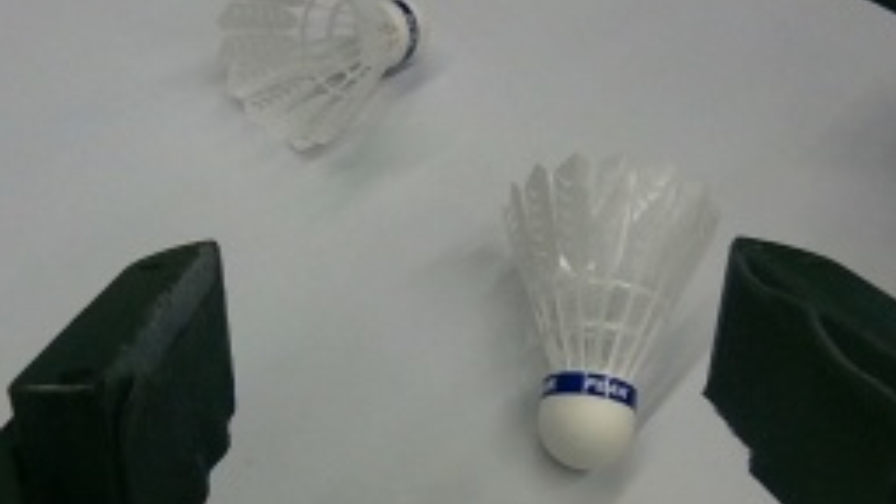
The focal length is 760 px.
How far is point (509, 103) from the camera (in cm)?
31.2
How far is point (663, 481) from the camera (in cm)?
21.8
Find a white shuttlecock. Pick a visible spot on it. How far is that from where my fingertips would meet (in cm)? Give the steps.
Where the fingertips would meet: pixel (454, 289), depth ≈ 10.8 cm
White shuttlecock: pixel (320, 36), depth ≈ 28.2 cm
Ahead = object depth − fingertip depth = 28.2 − 10.8 = 17.4 cm
Right of the fingertips ≈ -4.2 cm
Down from the fingertips ≈ -10.2 cm
Straight-line distance = √(ahead² + right² + down²) = √(17.4² + (-4.2)² + (-10.2)²) = 20.6 cm
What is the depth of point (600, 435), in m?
0.20
